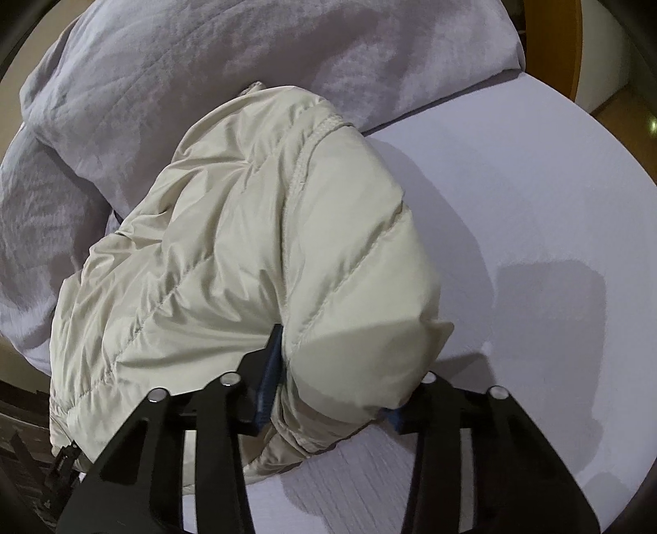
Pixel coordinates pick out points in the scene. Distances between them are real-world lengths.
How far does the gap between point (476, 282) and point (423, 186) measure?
0.196 ft

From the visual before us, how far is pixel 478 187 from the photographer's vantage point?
112 mm

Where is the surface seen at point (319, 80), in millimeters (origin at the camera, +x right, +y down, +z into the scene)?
(-6, -136, 147)

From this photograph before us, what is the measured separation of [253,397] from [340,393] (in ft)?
0.09

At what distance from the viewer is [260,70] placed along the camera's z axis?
135 millimetres

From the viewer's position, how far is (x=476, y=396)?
64 mm

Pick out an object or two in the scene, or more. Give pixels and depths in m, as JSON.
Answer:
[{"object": "bare sheet", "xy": [534, 206], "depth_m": 0.095}]

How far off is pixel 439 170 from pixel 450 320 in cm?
8.3

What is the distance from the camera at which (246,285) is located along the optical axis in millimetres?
123

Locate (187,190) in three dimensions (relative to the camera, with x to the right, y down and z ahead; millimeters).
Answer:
(-112, -62, 175)

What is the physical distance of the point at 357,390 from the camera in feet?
0.23

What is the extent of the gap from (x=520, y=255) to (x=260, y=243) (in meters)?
0.13

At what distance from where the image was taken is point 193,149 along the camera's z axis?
17.0 centimetres

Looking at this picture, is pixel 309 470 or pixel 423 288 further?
pixel 309 470

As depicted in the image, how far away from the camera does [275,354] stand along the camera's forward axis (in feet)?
0.30

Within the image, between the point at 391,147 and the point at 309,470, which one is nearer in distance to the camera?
the point at 309,470

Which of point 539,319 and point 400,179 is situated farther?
point 400,179

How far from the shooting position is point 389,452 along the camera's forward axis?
82 mm
